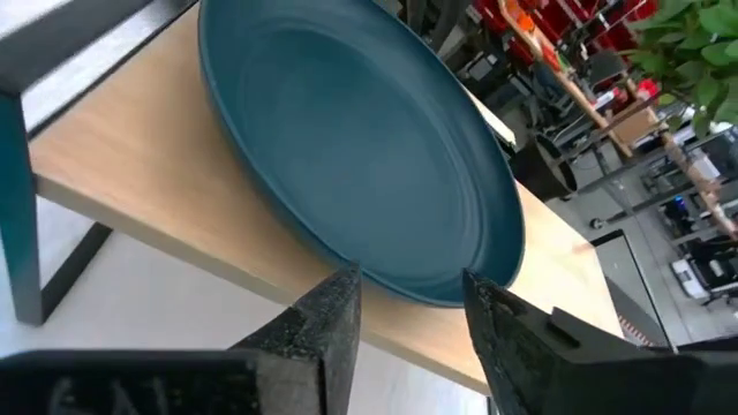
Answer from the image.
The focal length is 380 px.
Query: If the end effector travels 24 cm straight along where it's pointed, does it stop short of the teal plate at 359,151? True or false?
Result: false
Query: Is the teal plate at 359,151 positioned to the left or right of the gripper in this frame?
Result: left
